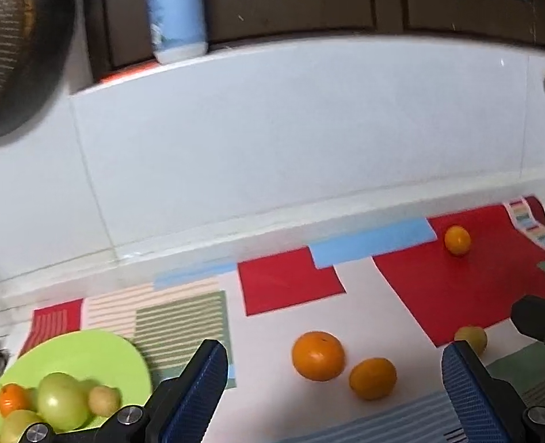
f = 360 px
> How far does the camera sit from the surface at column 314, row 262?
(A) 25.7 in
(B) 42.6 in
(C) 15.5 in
C
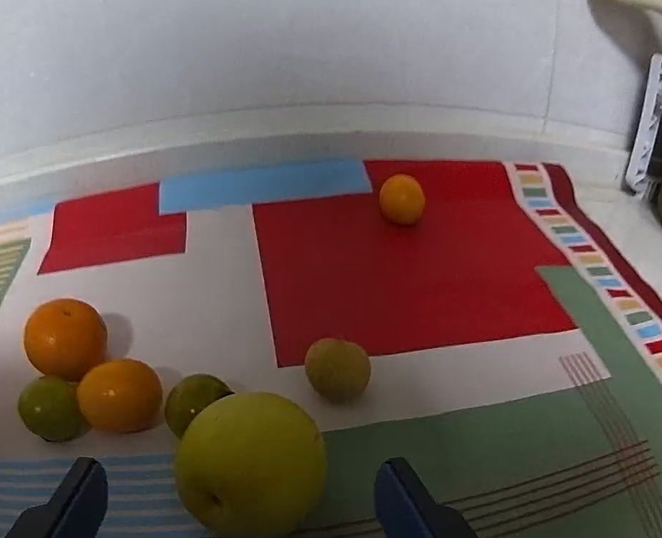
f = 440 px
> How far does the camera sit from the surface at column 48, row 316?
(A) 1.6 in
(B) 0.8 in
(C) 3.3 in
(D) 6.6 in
D
